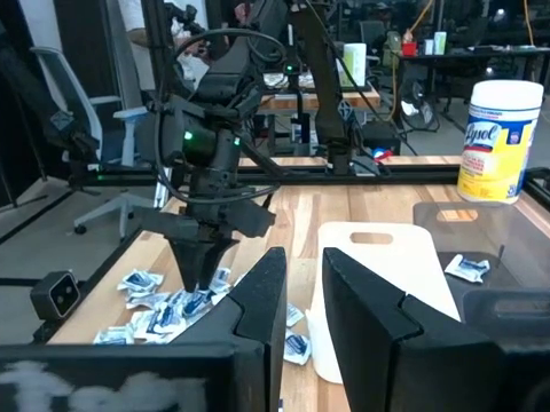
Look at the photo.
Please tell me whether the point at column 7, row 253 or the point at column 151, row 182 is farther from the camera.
The point at column 7, row 253

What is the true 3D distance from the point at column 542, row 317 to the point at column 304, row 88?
1.62m

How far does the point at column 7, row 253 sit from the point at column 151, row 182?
1.87m

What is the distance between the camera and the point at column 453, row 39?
3.88m

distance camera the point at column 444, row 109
4.34m

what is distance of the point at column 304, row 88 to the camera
1.83m

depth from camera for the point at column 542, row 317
0.36m

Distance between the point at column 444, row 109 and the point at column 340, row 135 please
4.16m

